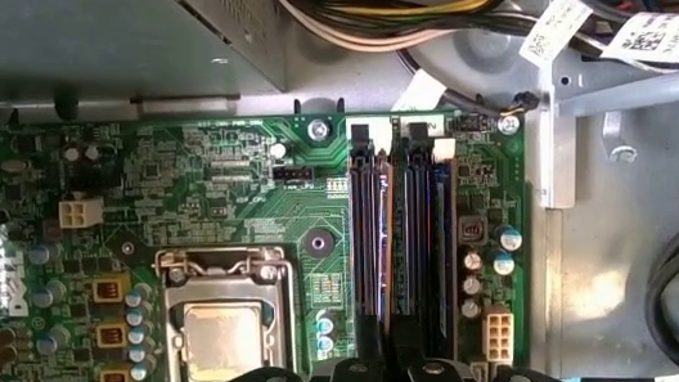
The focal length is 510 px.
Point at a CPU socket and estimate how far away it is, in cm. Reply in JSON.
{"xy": [226, 296], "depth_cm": 19.6}
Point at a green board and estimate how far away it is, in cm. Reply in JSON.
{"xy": [184, 184], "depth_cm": 19.6}
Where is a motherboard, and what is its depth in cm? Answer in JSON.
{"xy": [127, 266], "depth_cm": 19.9}
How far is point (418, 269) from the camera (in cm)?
17.2
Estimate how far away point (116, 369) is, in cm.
19.7
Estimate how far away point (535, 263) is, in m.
0.210
